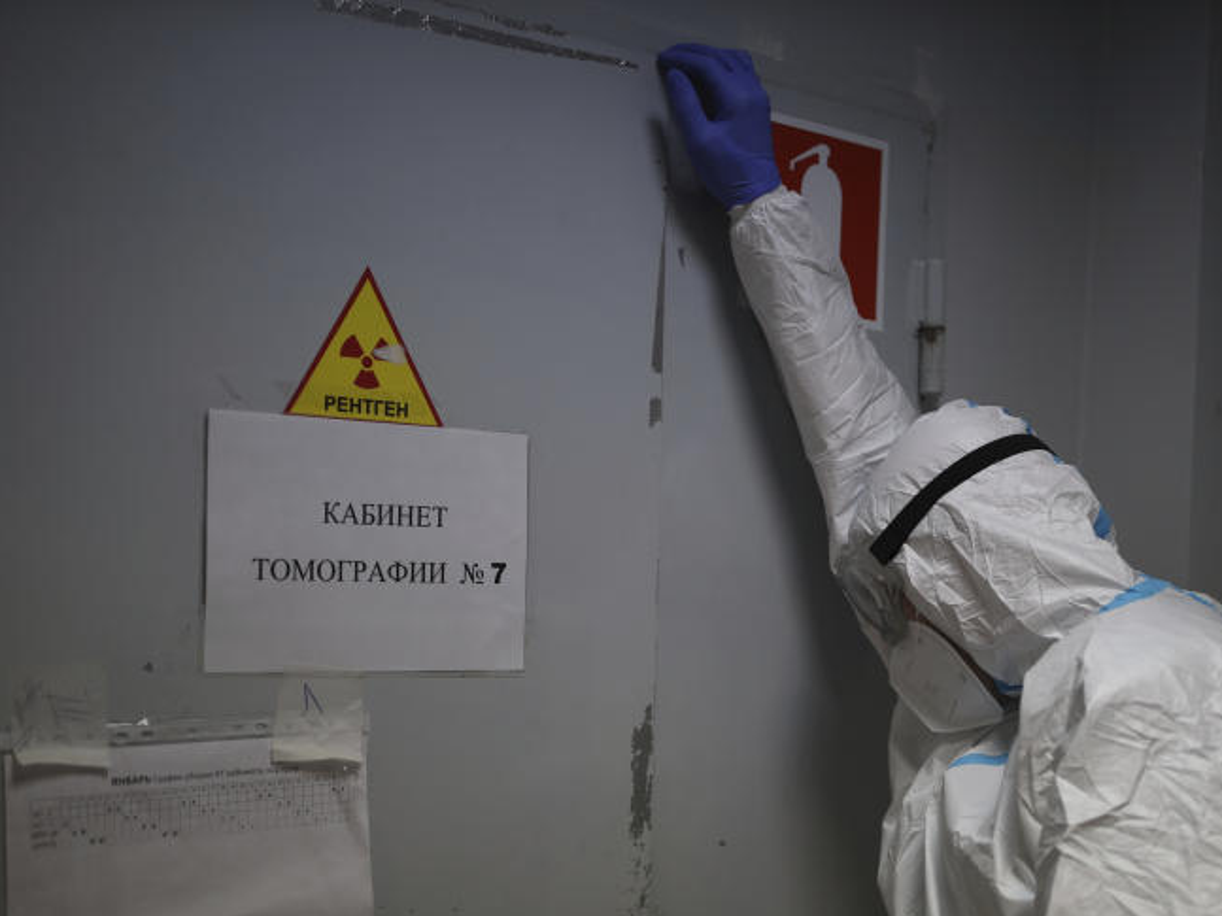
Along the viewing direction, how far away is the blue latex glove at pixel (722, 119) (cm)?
110.6
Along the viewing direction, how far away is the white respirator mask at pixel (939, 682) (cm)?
106.4
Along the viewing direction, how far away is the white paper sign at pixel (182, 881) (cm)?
98.9
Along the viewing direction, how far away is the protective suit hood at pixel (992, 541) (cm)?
94.7
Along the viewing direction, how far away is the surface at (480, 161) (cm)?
107.9
